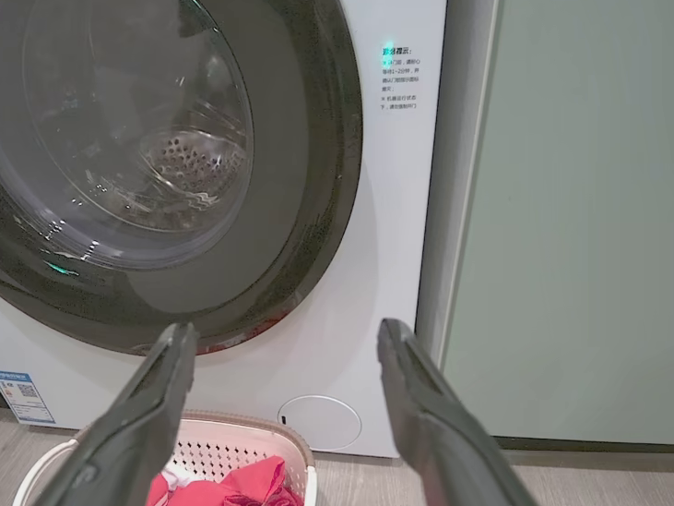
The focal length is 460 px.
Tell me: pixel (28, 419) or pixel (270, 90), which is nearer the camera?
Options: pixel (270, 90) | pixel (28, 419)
pixel (270, 90)
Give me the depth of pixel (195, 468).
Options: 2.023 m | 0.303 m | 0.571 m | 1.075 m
0.571 m
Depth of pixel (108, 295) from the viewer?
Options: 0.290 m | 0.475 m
0.475 m
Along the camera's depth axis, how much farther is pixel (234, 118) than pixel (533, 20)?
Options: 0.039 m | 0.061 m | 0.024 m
0.061 m
